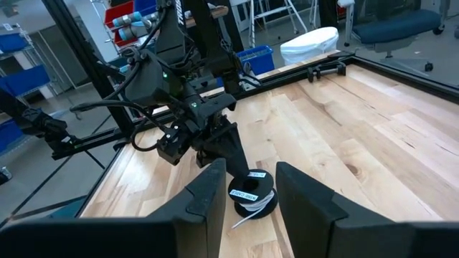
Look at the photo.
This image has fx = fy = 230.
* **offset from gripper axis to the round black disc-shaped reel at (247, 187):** Right: 14 millimeters, then down: 139 millimeters.
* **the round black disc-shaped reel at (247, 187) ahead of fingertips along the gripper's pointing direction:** 188 millimeters.
